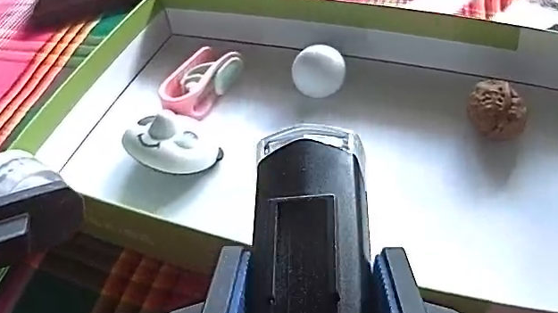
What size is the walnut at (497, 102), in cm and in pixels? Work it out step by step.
Physical span: about 2.6 cm
Endpoints: (497, 79), (497, 139)
Span in pixels = 139 - 79 = 60 px
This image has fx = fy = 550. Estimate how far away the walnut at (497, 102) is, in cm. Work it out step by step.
Distance = focal length * physical span / span in pixels = 550 * 2.6 / 60 = 23.8 cm
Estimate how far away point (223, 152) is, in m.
0.254
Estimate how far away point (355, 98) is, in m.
0.270
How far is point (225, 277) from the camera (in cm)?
10.4
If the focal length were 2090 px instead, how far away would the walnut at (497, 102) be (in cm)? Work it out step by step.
Distance = focal length * physical span / span in pixels = 2090 * 2.6 / 60 = 90.6 cm
